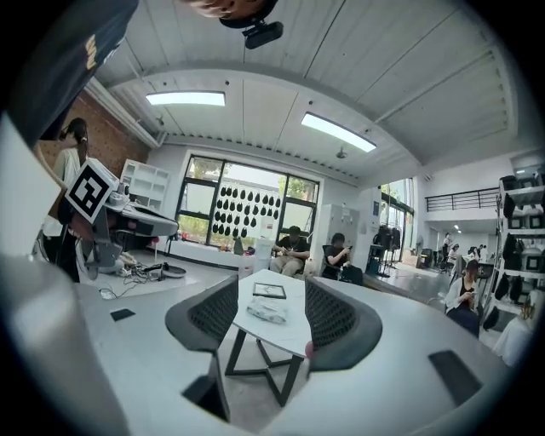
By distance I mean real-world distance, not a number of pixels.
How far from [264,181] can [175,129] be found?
2542 millimetres

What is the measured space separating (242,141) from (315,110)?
5.874ft

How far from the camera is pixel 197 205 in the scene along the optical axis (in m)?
2.938

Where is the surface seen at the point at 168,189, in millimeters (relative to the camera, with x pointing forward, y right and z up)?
(2521, -2495, 613)

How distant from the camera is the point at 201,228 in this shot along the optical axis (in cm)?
292.7

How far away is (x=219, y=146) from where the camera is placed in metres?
2.670

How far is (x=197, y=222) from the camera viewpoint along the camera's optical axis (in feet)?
9.552

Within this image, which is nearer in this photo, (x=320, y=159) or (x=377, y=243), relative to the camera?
(x=320, y=159)

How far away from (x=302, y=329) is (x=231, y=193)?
121.23 inches

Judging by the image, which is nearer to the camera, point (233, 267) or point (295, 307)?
point (295, 307)

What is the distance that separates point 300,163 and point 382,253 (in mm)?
3749

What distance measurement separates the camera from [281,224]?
10.829ft

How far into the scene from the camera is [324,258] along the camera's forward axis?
8.675ft

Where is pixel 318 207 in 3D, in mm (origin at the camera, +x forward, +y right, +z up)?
(3365, 1218, 214)

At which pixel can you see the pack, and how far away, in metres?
(266, 313), 0.496 metres

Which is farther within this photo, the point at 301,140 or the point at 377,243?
the point at 377,243

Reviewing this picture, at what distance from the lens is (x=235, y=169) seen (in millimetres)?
3146

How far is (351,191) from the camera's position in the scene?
11.221 feet
